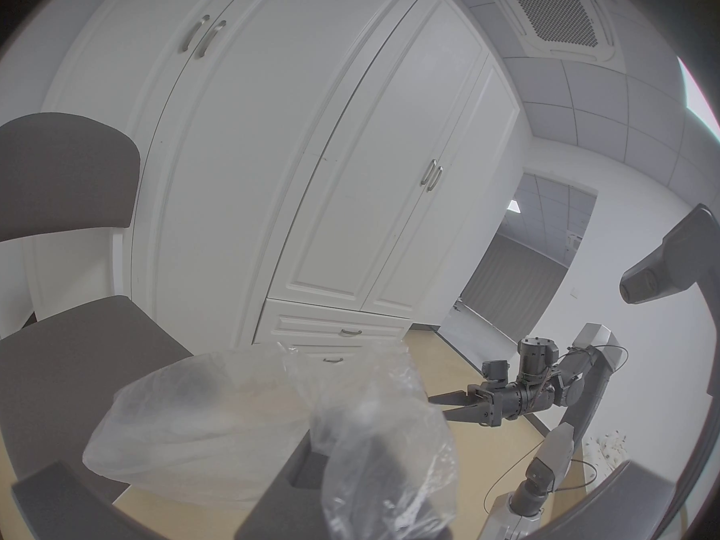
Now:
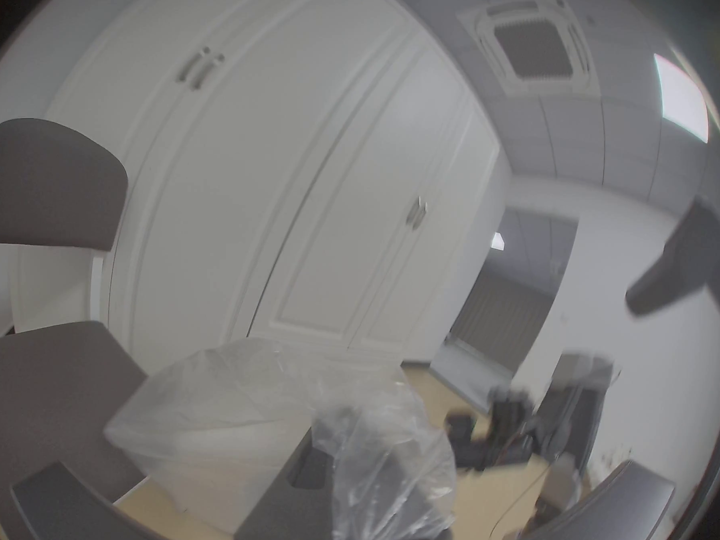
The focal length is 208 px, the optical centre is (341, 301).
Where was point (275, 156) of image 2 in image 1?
[287, 120]
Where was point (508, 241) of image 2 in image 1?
[525, 208]
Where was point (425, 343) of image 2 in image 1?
[435, 308]
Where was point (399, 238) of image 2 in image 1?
[413, 201]
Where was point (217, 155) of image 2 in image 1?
[228, 123]
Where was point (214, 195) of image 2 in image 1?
[227, 163]
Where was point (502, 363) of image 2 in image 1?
[509, 334]
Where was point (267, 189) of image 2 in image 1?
[280, 154]
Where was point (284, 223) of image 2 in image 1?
[298, 187]
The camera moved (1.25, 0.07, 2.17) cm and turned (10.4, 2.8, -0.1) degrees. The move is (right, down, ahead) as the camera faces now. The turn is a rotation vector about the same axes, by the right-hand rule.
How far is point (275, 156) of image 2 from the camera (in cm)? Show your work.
Same point in image 1: (287, 120)
Lens distortion: too large to triangulate
Depth ≈ 43.5 cm
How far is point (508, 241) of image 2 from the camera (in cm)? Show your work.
Same point in image 1: (525, 208)
Lens distortion: too large to triangulate
Depth ≈ 367.4 cm
